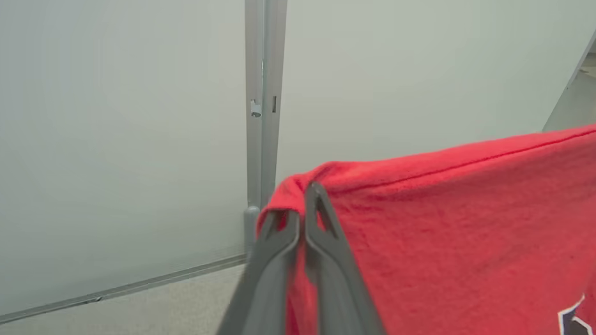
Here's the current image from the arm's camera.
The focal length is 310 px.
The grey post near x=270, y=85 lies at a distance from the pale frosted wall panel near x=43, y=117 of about 15.0 in.
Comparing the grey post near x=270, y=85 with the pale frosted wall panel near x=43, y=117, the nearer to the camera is the pale frosted wall panel.
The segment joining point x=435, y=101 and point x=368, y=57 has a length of 10.6 in.
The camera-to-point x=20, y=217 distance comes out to 20.8 in.
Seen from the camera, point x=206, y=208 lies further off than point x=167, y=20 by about 8.5 in.
